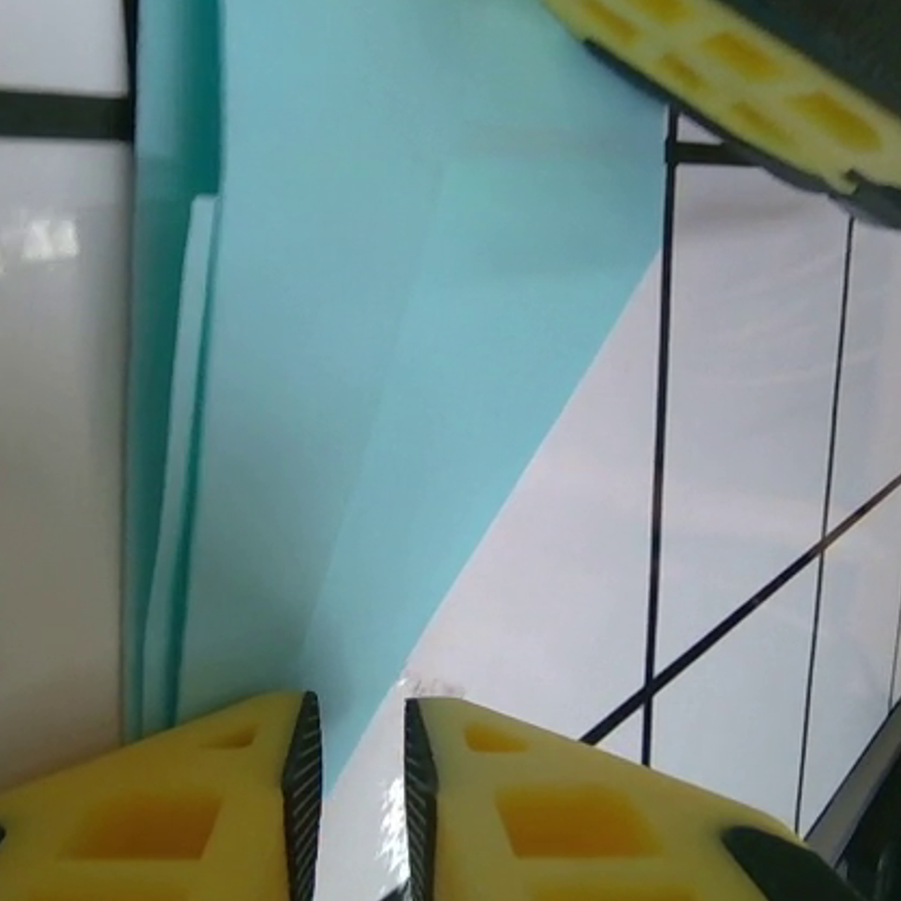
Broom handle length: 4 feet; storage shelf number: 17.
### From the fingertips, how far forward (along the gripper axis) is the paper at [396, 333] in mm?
Around 27 millimetres.

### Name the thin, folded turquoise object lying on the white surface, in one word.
Paper

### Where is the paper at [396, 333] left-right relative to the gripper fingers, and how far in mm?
4 millimetres right.

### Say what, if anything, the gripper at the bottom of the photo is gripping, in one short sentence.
The gripper isn't gripping anything, as there is a gap between its jaws.

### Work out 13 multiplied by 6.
78

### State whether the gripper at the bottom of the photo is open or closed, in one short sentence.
The gripper is open.

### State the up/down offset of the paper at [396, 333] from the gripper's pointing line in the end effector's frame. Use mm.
37 millimetres up.

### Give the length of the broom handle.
4 feet

